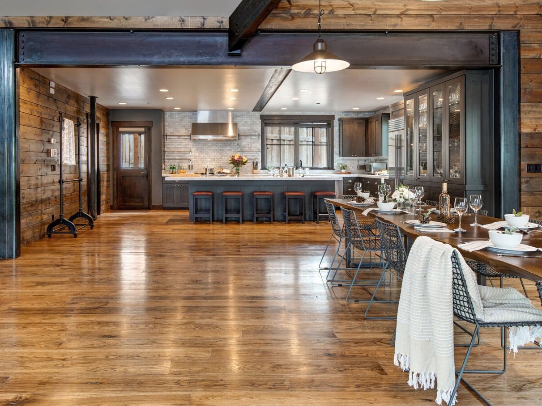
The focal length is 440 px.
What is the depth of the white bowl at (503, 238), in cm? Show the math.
Edges: (488, 236), (522, 239)
True size ≈ 16.0 cm
Apparent size = √((522 - 488)² + (239 - 236)²) = 34 px
Distance from the camera = focal length × true size / apparent size = 440 × 16.0 / 34 = 207.1 cm
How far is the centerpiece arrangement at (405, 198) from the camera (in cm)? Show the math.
Edges: (391, 197), (415, 197)
True size ≈ 21.7 cm
Apparent size = 415 - 391 = 24 px
Distance from the camera = focal length × true size / apparent size = 440 × 21.7 / 24 = 397.8 cm
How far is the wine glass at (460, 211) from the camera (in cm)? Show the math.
Edges: (460, 197), (460, 232)
True size ≈ 23.4 cm
Apparent size = 232 - 197 = 35 px
Distance from the camera = focal length × true size / apparent size = 440 × 23.4 / 35 = 294.2 cm
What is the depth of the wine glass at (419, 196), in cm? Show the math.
Edges: (416, 186), (419, 212)
True size ≈ 22.9 cm
Apparent size = √((419 - 416)² + (212 - 186)²) = 26 px
Distance from the camera = focal length × true size / apparent size = 440 × 22.9 / 26 = 387.5 cm
